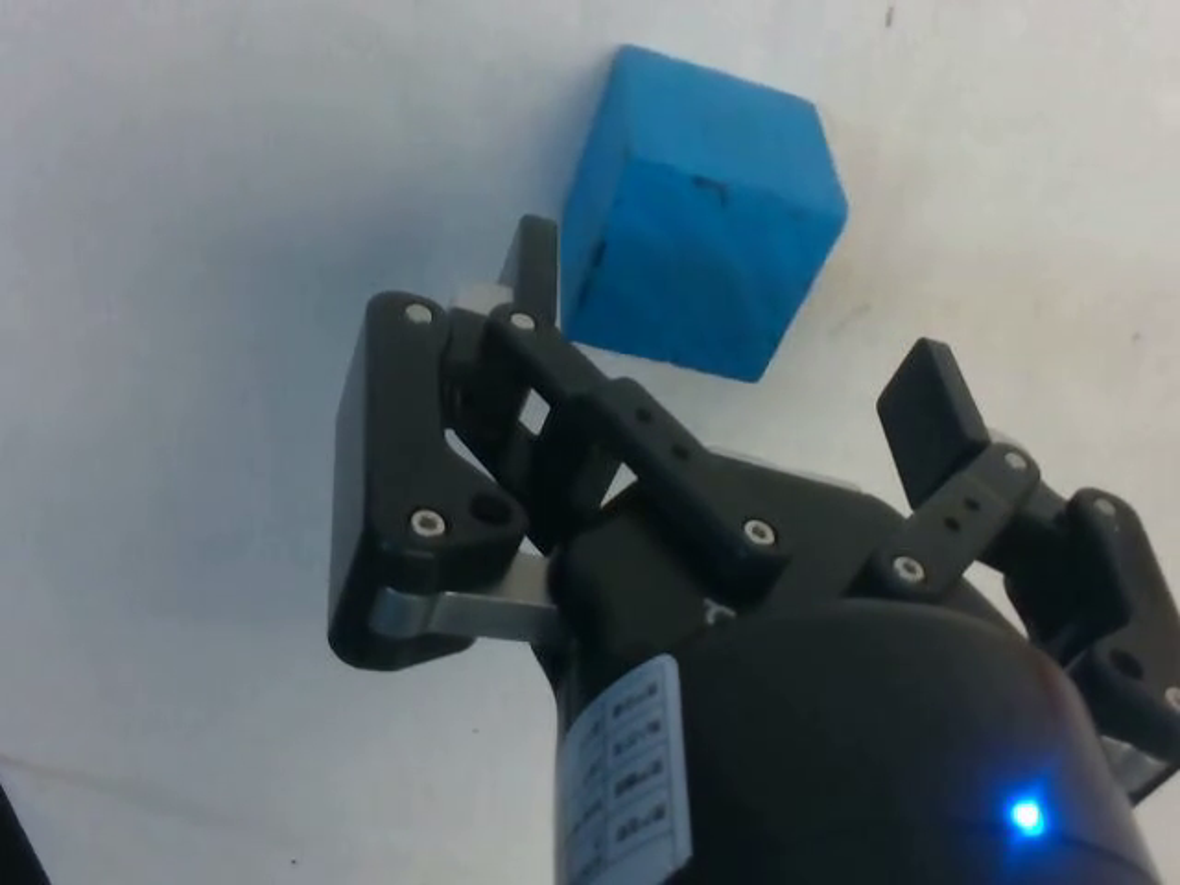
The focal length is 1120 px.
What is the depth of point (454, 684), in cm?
44.0
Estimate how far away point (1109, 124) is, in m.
0.28
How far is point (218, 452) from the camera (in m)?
0.35
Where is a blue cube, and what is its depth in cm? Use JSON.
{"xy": [707, 207], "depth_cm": 23.0}
